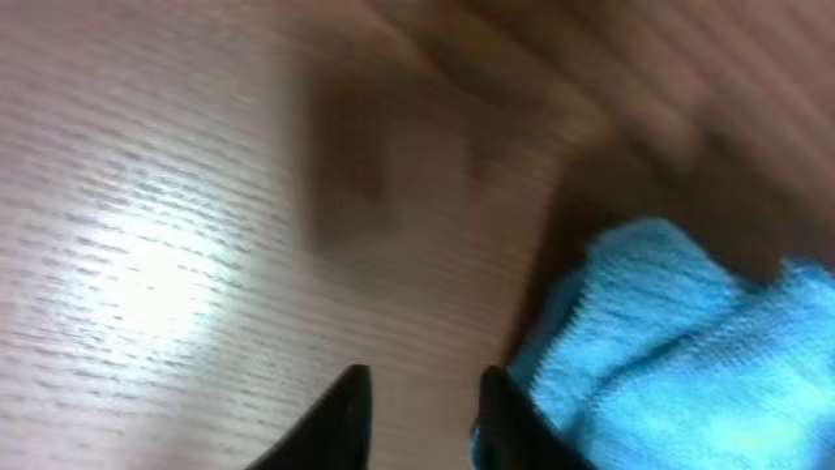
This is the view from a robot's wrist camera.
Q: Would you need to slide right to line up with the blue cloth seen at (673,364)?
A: Yep
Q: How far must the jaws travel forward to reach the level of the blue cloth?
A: 1.9 cm
